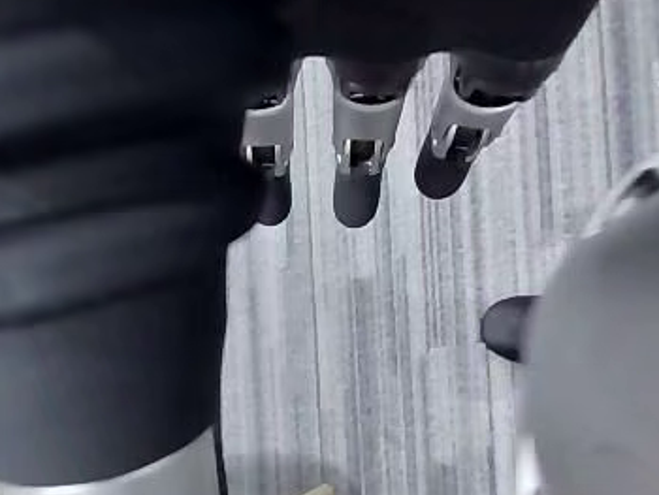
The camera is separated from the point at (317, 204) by 74.3 centimeters.
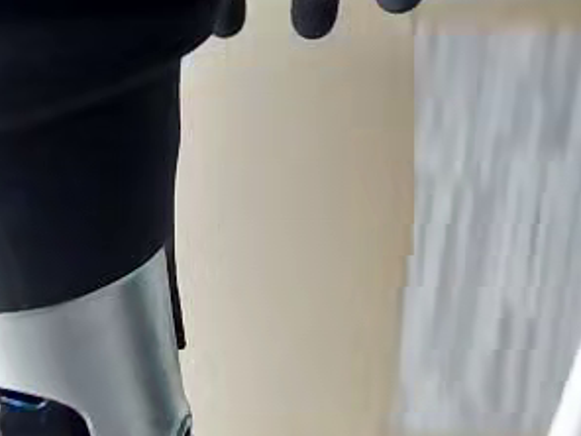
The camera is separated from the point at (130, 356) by 6.8 centimeters.
